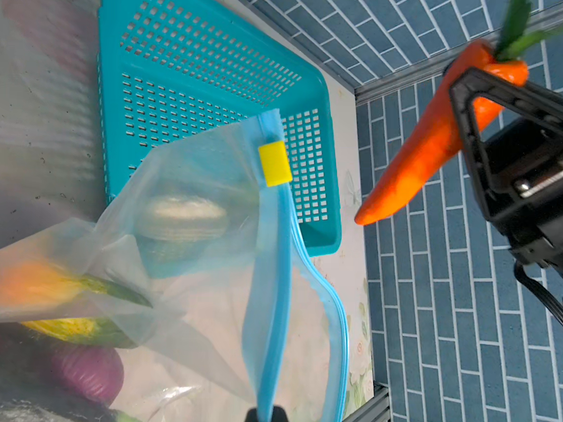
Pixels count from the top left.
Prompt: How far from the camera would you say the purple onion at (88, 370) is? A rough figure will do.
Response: That's 26 cm.

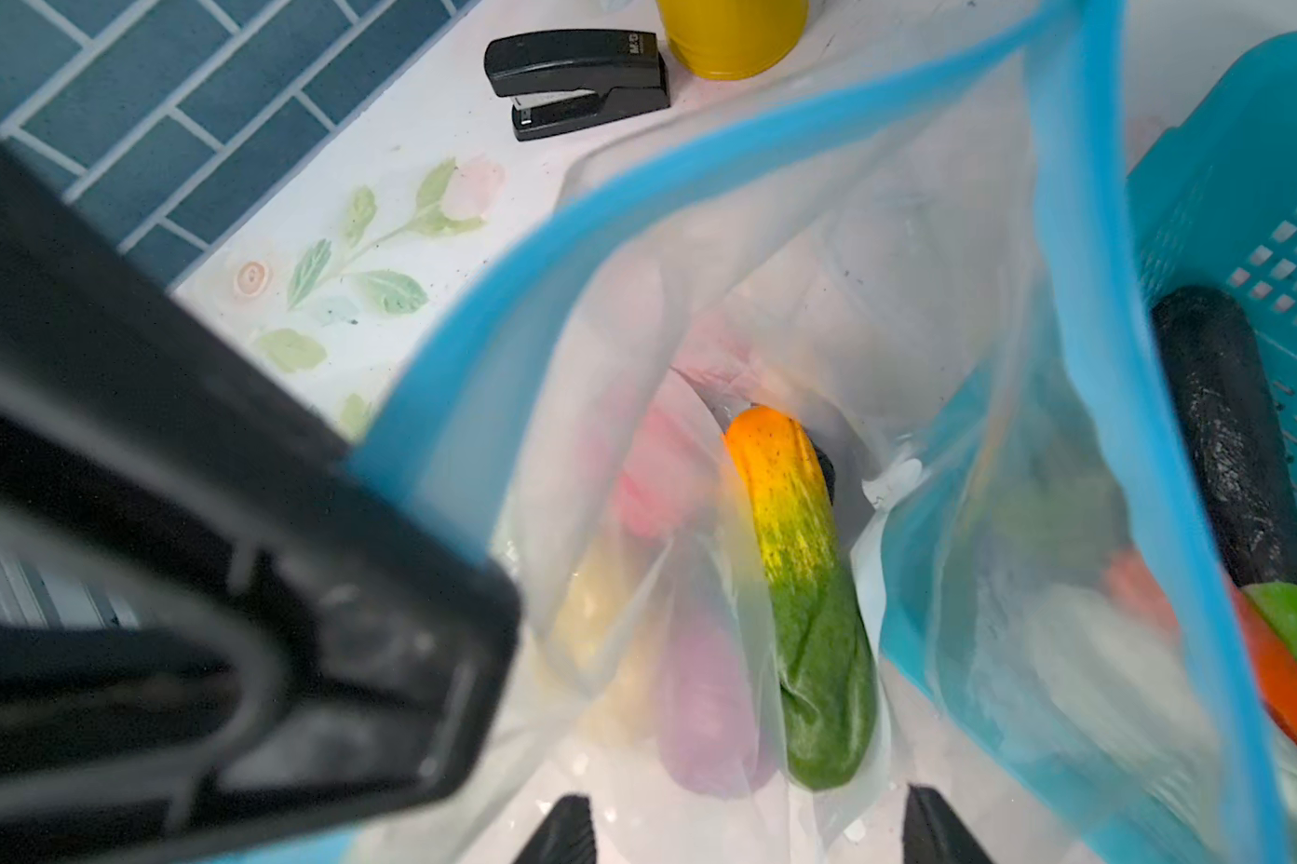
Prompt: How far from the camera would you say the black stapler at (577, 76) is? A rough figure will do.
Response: That's 37 cm.

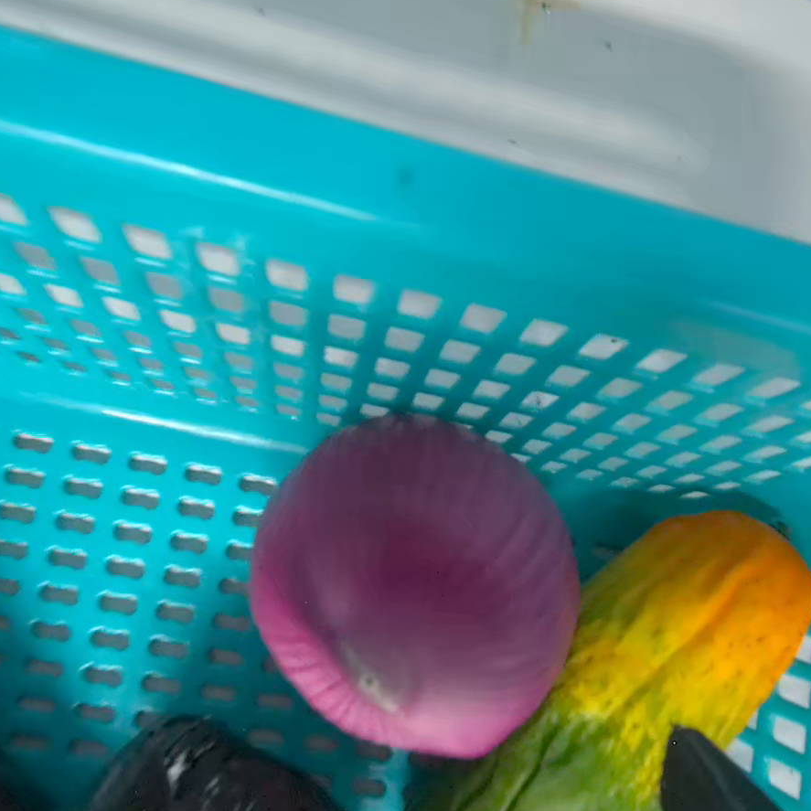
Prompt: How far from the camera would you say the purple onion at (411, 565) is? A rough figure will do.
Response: That's 12 cm.

